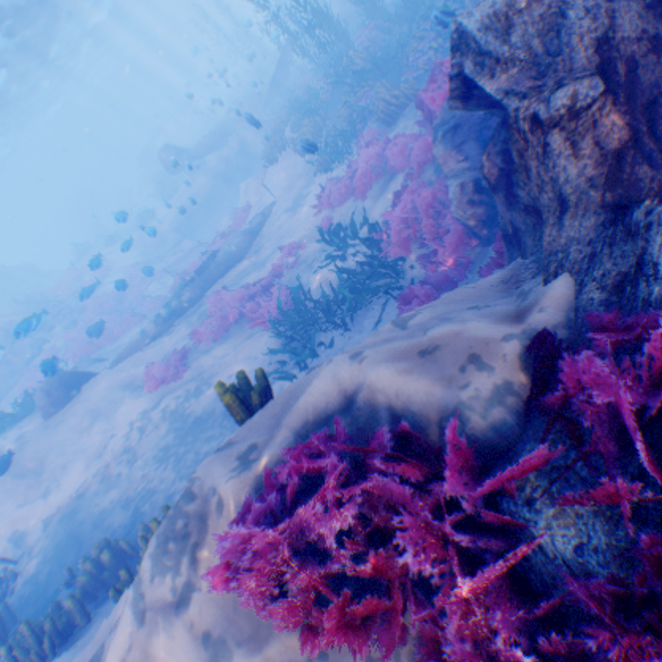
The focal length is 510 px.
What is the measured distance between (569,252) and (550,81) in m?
1.51

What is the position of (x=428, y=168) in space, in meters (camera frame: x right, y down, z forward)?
(2.18, -3.69, 11.06)

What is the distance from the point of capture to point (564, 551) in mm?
2819

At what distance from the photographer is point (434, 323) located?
14.6 ft

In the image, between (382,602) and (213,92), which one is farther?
(213,92)

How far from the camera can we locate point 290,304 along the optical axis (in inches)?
498

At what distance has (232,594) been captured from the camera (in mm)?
3896

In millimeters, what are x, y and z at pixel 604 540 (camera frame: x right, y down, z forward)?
(1377, 1037, 2720)

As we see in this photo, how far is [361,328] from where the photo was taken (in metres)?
10.5

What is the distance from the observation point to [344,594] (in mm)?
3181

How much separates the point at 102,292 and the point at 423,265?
77.4 feet

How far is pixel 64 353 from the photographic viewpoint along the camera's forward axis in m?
23.0

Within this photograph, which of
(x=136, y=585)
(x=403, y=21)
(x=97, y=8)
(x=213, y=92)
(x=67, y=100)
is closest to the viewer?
(x=136, y=585)

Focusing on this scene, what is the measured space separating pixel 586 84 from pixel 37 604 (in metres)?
13.0

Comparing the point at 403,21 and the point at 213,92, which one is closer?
the point at 403,21

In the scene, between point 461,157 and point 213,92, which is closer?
point 461,157

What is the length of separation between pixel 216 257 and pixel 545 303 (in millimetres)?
15196

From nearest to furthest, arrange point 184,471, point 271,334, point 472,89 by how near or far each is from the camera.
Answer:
1. point 472,89
2. point 184,471
3. point 271,334

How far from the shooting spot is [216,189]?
31.3 meters

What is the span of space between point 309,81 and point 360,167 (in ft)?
39.2

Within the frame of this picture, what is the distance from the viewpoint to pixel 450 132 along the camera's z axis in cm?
880

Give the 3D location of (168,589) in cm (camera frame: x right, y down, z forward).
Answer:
(-126, 197, 418)

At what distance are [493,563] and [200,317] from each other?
1416 centimetres
